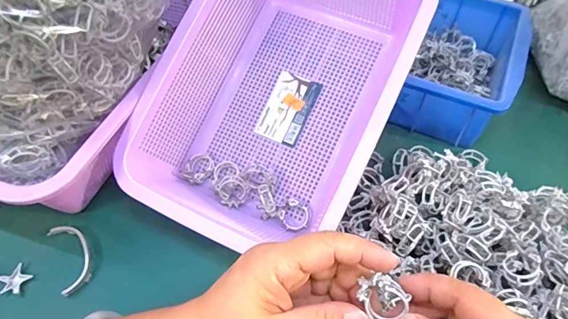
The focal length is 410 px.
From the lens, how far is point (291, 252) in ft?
0.720

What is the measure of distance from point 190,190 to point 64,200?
102 millimetres

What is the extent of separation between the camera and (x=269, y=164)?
0.383 metres

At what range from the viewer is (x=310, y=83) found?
394 mm

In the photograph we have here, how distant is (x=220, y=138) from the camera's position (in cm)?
40.4

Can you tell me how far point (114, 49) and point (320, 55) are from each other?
7.29 inches

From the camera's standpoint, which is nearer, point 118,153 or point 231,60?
point 118,153

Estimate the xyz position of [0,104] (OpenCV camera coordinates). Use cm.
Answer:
(-20.1, -3.9, 29.8)

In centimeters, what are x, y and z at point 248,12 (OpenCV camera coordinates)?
(-3.5, -14.4, 40.7)

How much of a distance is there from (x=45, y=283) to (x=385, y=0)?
373mm

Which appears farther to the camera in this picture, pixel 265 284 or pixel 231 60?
pixel 231 60

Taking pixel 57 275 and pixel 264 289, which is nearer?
pixel 264 289

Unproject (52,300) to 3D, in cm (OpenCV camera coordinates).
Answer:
(-18.1, 11.1, 32.2)

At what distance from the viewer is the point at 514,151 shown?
0.427 metres

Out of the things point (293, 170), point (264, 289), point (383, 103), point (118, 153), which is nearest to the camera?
point (264, 289)

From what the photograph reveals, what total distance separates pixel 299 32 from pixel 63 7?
0.214 meters

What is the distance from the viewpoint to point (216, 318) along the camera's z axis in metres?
0.212

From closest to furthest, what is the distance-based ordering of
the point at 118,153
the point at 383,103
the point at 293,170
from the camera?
the point at 383,103 < the point at 118,153 < the point at 293,170

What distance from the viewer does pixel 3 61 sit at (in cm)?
27.2

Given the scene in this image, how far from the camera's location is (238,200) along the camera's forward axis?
0.371 metres

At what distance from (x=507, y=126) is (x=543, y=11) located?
0.534ft

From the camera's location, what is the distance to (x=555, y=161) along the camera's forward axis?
1.362 ft

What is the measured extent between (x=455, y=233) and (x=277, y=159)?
6.63 inches
